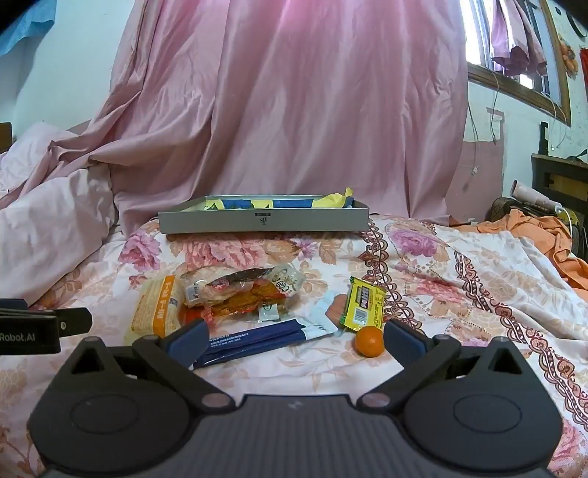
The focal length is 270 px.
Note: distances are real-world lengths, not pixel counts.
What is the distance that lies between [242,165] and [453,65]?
0.703m

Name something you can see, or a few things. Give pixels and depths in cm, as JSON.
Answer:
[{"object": "fruit", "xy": [368, 341], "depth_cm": 27.7}, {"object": "box", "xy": [264, 220], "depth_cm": 41.6}, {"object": "bar", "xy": [364, 307], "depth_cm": 33.8}, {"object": "bedspread", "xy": [459, 294], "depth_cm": 37.5}, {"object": "curtain", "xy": [294, 110], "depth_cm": 64.8}]

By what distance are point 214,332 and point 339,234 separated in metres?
0.255

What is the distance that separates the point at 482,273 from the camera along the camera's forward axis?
41.3 centimetres

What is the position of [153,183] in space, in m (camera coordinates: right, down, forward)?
(-0.340, -0.170, 0.566)

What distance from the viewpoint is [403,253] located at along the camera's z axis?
0.435 meters

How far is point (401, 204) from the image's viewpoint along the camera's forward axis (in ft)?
2.528

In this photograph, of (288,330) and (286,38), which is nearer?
(288,330)

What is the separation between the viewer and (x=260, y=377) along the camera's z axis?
0.833ft

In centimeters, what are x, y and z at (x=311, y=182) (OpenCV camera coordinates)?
(4.0, -19.2, 69.7)

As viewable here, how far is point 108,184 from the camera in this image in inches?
19.17

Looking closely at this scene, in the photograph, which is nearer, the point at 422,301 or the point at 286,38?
the point at 422,301

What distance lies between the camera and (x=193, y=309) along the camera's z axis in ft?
1.071

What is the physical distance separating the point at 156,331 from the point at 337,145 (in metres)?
0.612

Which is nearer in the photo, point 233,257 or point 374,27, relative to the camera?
point 233,257

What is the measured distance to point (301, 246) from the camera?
1.461 ft

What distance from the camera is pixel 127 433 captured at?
0.038m

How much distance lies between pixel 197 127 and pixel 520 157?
1167 mm
